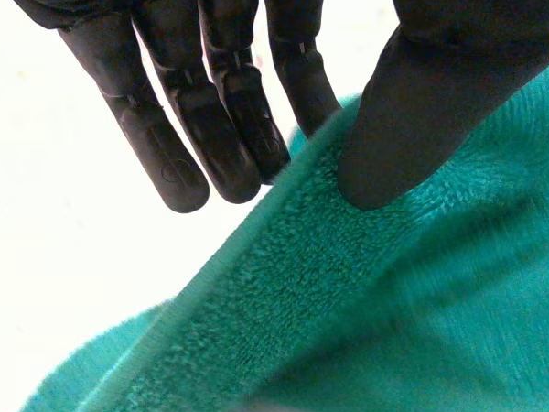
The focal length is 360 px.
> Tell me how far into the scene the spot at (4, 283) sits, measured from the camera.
I'd estimate 462 millimetres.
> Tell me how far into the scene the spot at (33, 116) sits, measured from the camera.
I'd estimate 457 millimetres.
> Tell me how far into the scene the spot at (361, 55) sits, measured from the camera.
I'd estimate 646 millimetres.
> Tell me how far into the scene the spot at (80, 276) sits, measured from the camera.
I'd estimate 496 millimetres.
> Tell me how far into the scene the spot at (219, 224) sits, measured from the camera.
I'd estimate 507 millimetres.
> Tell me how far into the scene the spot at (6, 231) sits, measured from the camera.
I'd estimate 458 millimetres.
